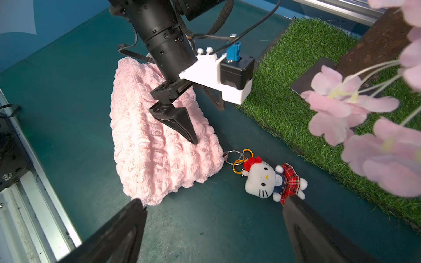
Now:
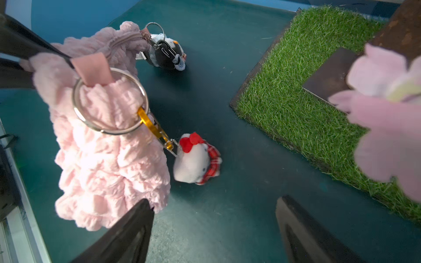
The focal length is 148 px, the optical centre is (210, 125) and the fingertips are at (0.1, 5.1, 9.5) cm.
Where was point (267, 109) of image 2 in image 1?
[260, 102]
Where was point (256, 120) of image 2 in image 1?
[250, 111]
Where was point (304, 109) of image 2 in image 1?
[289, 105]
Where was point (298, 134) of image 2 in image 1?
[282, 125]
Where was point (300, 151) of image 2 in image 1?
[282, 138]
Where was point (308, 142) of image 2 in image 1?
[289, 132]
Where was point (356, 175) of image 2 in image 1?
[322, 158]
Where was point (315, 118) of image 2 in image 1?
[297, 113]
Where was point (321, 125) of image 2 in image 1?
[301, 119]
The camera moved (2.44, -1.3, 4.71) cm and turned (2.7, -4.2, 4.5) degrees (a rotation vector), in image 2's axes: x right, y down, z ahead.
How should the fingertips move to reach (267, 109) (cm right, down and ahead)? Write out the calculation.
In image 1: (260, 102)
Lens distortion: small
Without the rotation = (260, 102) rotated by (-2.7, 4.2, -4.5) degrees = (270, 104)
Disparity in y = 104 - 109 = -5 px, too small to triangulate
Estimated depth ≈ 28.1 cm
Right of the camera = (x - centre x) · depth / focal length = (267 - 210) · 28.1 / 148 = 10.8 cm
Down from the camera = (y - centre y) · depth / focal length = (109 - 125) · 28.1 / 148 = -3.0 cm
Offset = (right, down, depth) - fingertips = (10.8, -3.0, 28.1) - (0.1, 5.1, 9.5) = (10.7, -8.1, 18.6) cm
Is that point where the fingertips would close? no
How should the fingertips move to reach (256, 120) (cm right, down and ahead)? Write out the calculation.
In image 1: (250, 111)
Lens distortion: small
Without the rotation = (250, 111) rotated by (-2.7, 4.2, -4.5) degrees = (261, 114)
Disparity in y = 114 - 120 = -6 px, too small to triangulate
Estimated depth ≈ 27.7 cm
Right of the camera = (x - centre x) · depth / focal length = (256 - 210) · 27.7 / 148 = 8.6 cm
Down from the camera = (y - centre y) · depth / focal length = (120 - 125) · 27.7 / 148 = -0.9 cm
Offset = (right, down, depth) - fingertips = (8.6, -0.9, 27.7) - (0.1, 5.1, 9.5) = (8.5, -6.0, 18.2) cm
Is that point where the fingertips would close? no
